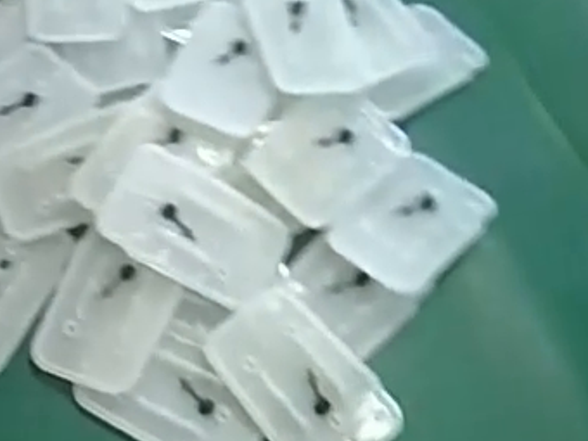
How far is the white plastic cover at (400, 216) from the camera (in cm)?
41.3
